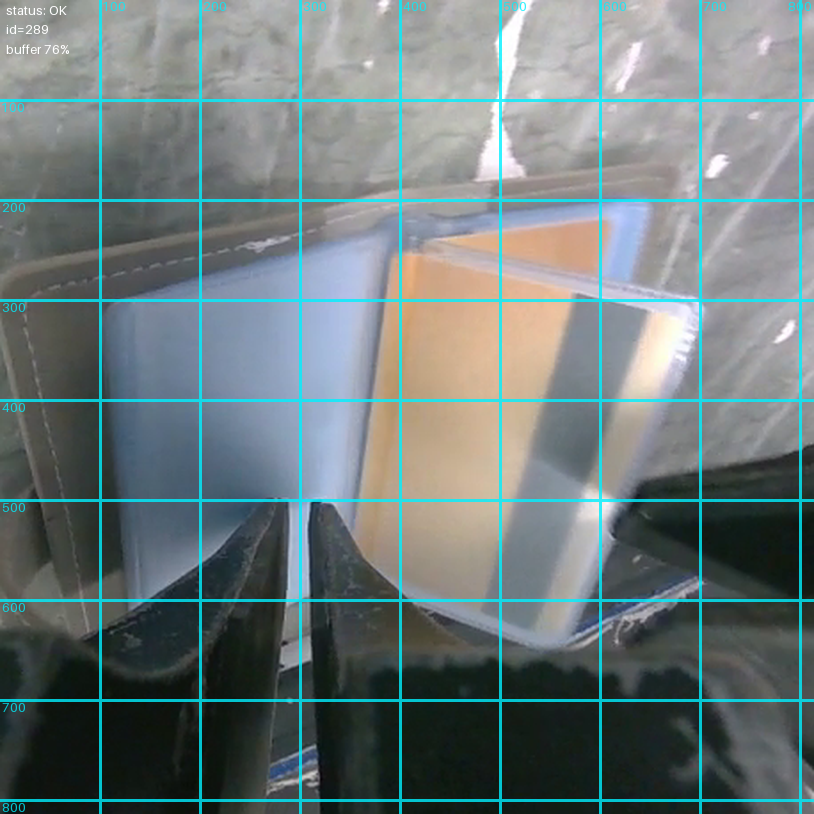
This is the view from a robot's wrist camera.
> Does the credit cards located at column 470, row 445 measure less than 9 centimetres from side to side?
Yes
